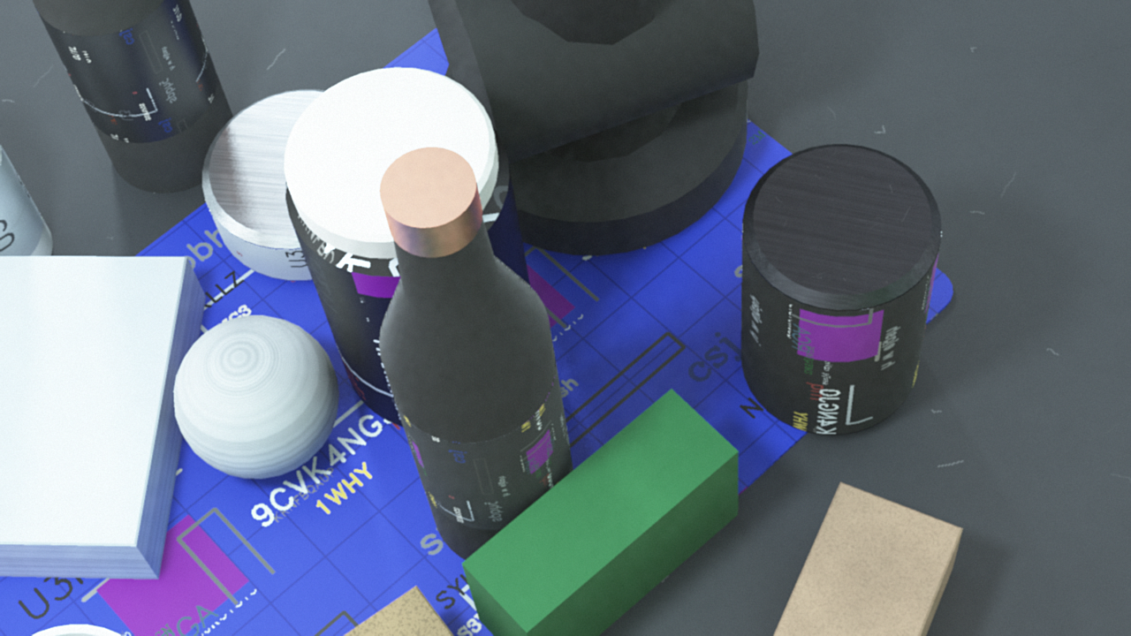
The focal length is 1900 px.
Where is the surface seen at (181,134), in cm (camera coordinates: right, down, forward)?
(-17.0, -8.1, 84.2)

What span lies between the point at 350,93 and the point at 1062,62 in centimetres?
35.4

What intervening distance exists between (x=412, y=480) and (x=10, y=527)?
16.1 cm

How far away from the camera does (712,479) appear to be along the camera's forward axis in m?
0.720

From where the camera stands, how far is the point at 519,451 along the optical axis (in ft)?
2.236

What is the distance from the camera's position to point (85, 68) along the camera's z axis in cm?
79.6

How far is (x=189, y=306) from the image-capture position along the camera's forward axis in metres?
0.815

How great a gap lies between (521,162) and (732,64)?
0.106 meters

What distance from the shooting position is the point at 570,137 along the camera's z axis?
77.9cm

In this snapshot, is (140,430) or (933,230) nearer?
(933,230)

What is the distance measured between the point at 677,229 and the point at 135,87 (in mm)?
240

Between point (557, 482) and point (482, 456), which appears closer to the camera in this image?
point (482, 456)

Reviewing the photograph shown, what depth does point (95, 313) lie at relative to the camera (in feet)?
2.621

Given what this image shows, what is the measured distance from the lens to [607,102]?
30.02 inches

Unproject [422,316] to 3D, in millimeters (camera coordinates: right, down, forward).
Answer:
(-47, 0, 622)

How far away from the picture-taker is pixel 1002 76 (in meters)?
0.871

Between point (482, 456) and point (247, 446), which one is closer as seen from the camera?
point (482, 456)
